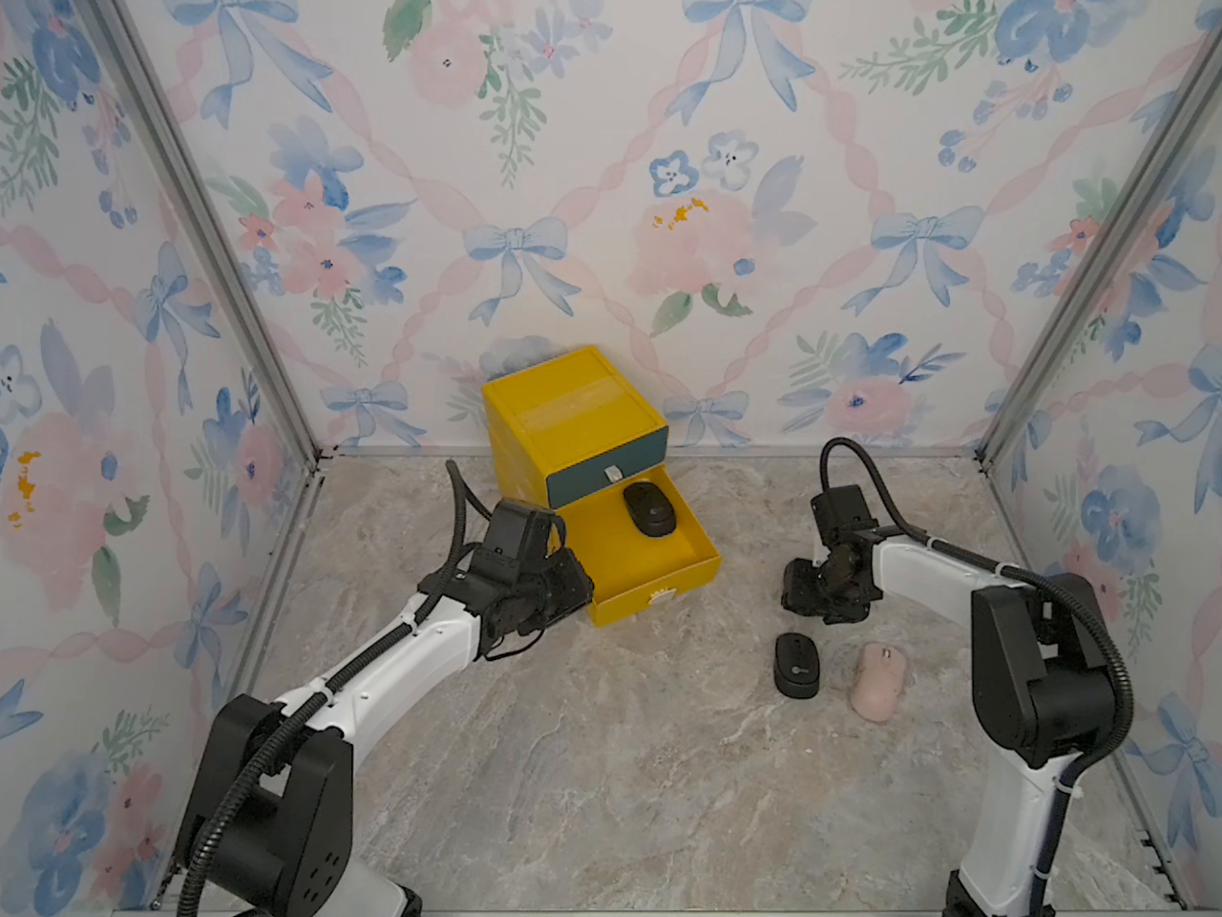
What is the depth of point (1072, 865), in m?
0.823
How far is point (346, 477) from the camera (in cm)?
121.2
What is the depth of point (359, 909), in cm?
58.9
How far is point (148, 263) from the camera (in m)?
0.865
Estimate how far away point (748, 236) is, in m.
0.980
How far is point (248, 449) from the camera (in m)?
1.078
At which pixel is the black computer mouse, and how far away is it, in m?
(797, 655), 0.978 m
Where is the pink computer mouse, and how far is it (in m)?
(876, 682), 0.942 m
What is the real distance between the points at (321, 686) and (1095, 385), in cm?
108.2
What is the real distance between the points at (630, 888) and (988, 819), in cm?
38.8
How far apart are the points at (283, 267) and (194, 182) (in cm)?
14.4
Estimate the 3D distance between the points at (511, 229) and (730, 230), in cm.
29.9
